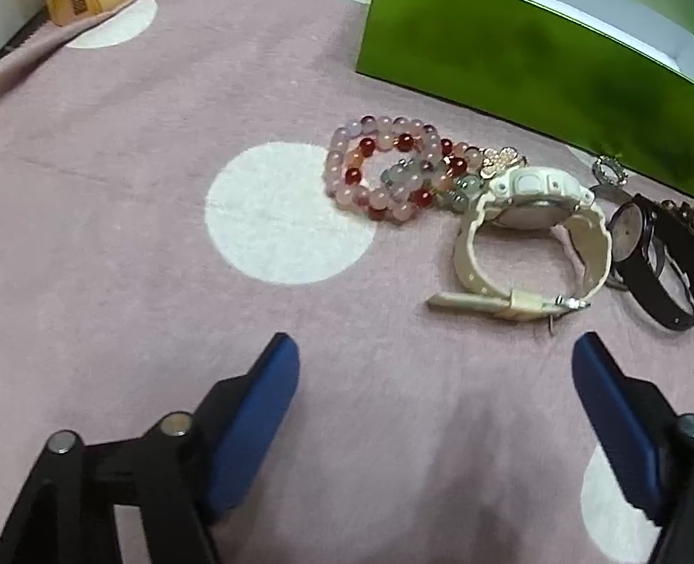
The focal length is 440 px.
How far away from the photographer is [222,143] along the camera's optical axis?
18.7 cm

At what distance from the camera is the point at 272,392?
10.4 cm

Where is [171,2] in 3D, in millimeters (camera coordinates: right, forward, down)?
(-126, 228, -174)

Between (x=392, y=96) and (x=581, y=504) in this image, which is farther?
(x=392, y=96)

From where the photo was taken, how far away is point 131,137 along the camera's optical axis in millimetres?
182

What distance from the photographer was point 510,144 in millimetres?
209

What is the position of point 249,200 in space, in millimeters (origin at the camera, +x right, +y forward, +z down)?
(-41, 176, -32)

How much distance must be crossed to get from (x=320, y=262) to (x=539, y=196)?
0.09m

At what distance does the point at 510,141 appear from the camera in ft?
0.69

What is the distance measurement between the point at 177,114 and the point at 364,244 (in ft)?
0.37

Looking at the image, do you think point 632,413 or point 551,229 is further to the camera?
point 551,229

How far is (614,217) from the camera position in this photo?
18.4 cm

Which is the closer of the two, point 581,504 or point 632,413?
point 632,413

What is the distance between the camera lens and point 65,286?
15.0 cm

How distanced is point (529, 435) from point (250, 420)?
0.11 m

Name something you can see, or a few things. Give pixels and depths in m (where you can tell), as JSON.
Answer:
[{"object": "small silver ring", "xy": [609, 168]}, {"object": "pink dotted cloth", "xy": [115, 213], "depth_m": 0.166}, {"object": "cream watch", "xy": [527, 234], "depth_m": 0.186}, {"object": "open green box", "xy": [548, 85], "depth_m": 0.185}, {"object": "dark watch", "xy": [662, 256], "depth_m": 0.187}]

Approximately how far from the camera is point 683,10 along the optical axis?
0.806 ft
